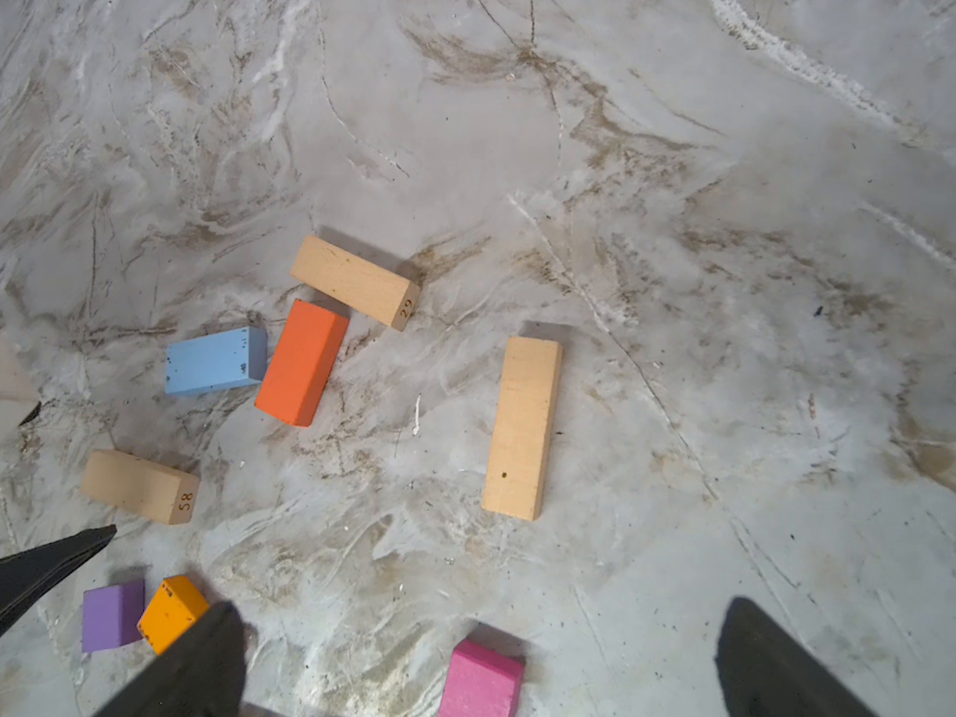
Query: Which word wrongly describes where the magenta block at 481,695 is relative to the purple cube at 115,603, left or right?
Result: Left
Query: Sweeping upward from the bottom border of the picture, would the blue block at 214,362 be reached after the purple cube at 115,603?
Result: Yes
Query: Split the photo with one vertical cut so the orange block at 303,359 and the magenta block at 481,695 land in different parts: is the magenta block at 481,695 in the left or right part?
Result: Right
Query: A point further along the ray from the purple cube at 115,603 past the orange block at 303,359 lies on which side of the orange block at 303,359, left or right?
Result: Right
